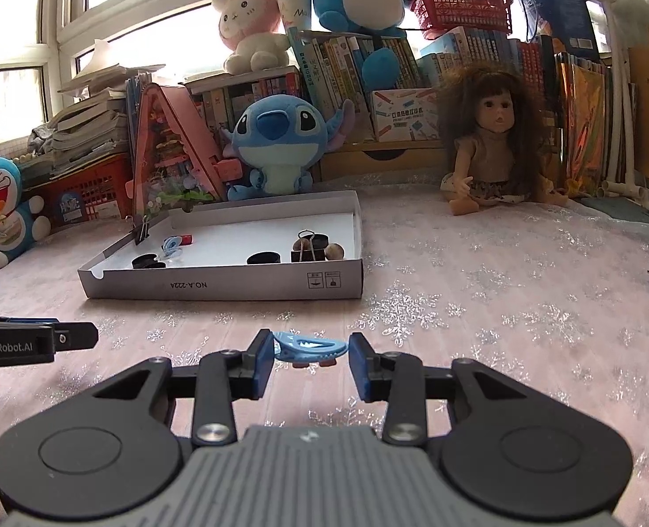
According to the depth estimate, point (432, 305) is 248 mm from the camera.
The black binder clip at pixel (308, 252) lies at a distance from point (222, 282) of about 92 mm.
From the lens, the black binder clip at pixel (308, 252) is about 320 mm away.
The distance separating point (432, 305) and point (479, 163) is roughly 318 mm.
